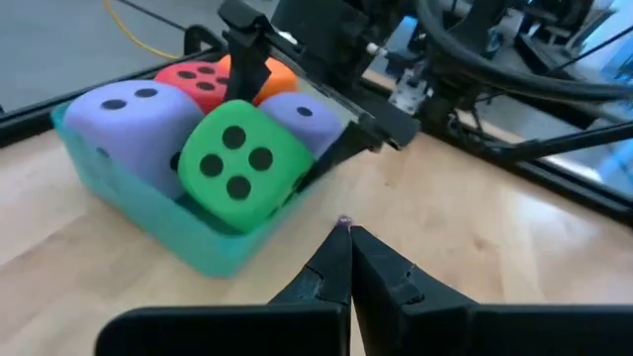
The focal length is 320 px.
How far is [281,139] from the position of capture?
245 mm

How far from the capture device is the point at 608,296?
1.228ft

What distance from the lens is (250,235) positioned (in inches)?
9.44

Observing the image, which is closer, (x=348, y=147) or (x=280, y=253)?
(x=348, y=147)

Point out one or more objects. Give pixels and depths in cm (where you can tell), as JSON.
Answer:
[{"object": "translucent green tray", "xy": [202, 242], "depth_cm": 22.8}, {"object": "green die", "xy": [235, 162], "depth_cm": 23.7}, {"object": "orange die", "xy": [279, 75]}, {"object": "red die", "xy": [193, 76], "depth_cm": 30.8}]

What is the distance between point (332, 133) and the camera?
0.978 ft

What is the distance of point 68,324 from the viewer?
20.5 cm

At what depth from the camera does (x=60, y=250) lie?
0.238 m

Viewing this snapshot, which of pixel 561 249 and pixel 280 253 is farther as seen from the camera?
pixel 561 249

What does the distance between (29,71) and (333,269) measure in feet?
7.606

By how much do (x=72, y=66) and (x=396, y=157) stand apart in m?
2.155

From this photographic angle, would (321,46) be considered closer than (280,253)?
Yes

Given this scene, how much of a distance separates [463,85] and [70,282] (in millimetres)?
558

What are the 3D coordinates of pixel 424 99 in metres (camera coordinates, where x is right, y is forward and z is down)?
(0.188, 0.569, -0.146)

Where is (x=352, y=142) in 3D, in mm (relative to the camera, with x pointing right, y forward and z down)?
(24, 233, -28)

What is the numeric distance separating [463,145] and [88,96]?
1.694 feet

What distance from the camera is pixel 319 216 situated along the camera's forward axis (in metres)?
0.341

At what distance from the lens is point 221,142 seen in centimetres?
23.5
